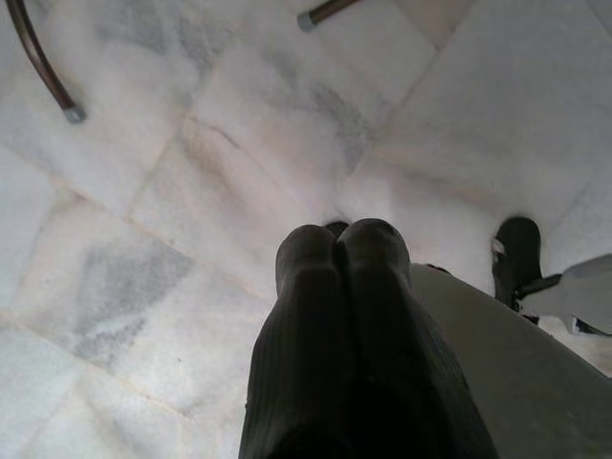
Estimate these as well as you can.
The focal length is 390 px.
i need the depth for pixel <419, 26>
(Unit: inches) Looks like 24.0in.
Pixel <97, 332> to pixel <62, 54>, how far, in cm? About 45.3cm.
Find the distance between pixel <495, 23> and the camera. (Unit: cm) The depth is 60.8cm.
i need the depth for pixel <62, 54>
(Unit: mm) 618mm.
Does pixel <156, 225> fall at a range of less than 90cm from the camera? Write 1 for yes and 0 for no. 1
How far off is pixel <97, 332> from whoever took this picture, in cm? Maybe 65.0cm.
